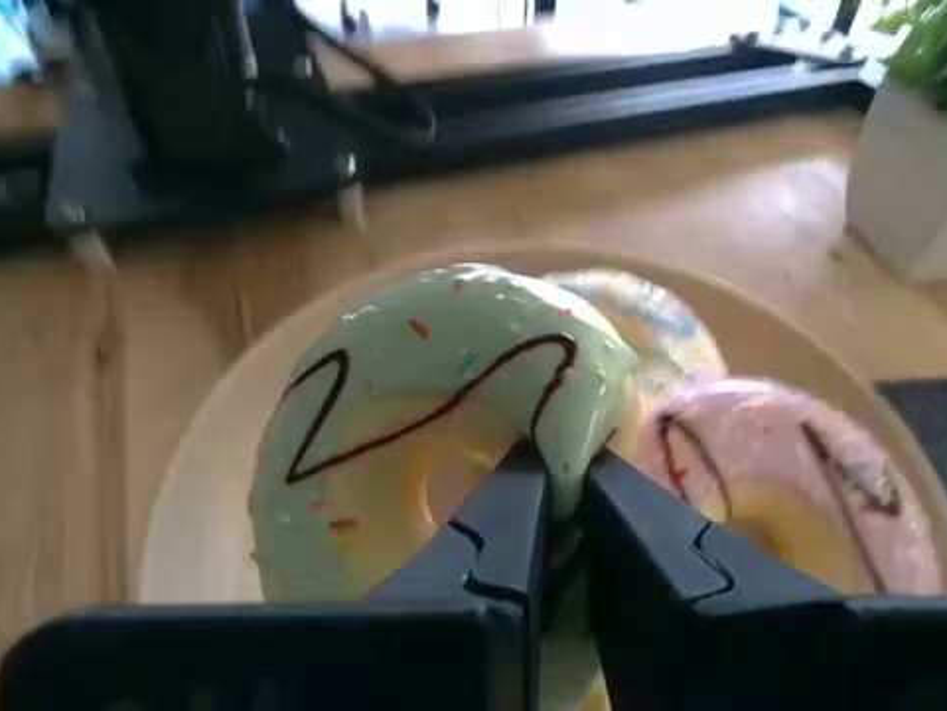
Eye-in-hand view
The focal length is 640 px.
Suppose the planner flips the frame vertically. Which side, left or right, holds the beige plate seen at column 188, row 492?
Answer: Left.
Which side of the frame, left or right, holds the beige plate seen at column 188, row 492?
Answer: Left.
